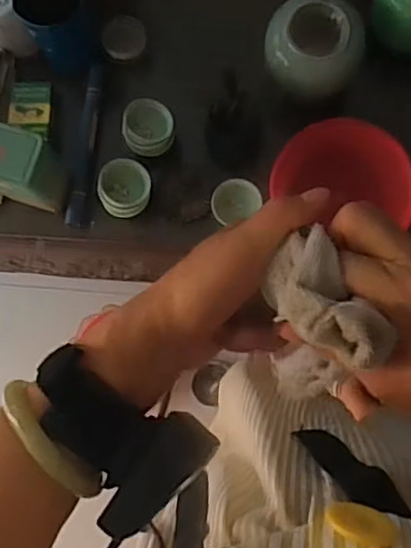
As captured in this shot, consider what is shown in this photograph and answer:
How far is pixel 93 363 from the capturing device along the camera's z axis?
32.9 cm

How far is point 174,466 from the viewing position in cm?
34.6

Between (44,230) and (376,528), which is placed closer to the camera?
(376,528)

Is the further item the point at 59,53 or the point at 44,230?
the point at 44,230

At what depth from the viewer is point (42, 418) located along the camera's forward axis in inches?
12.76

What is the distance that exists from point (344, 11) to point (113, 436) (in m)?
0.601

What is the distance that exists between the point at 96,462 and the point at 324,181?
1.824 ft

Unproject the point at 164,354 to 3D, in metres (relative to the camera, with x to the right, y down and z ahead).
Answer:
(-0.022, 0.043, 0.342)

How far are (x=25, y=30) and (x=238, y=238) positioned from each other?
591mm

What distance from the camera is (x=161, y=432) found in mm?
344

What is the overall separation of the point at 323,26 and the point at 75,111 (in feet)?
1.161

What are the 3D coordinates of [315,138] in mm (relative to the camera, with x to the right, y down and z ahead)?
(142, -174, 793)

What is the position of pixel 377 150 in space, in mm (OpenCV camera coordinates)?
(218, -156, 776)

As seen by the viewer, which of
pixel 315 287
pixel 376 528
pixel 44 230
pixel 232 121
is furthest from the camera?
pixel 44 230

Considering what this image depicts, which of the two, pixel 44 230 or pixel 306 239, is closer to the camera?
pixel 306 239

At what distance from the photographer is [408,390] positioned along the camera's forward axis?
12.13 inches

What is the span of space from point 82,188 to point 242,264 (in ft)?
1.797

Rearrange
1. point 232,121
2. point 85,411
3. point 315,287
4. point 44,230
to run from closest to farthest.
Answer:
point 315,287
point 85,411
point 232,121
point 44,230

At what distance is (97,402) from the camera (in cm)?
33.4

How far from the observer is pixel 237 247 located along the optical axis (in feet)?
1.071

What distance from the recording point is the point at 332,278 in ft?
1.004

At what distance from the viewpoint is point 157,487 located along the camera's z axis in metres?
0.345

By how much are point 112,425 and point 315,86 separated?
1.865 feet
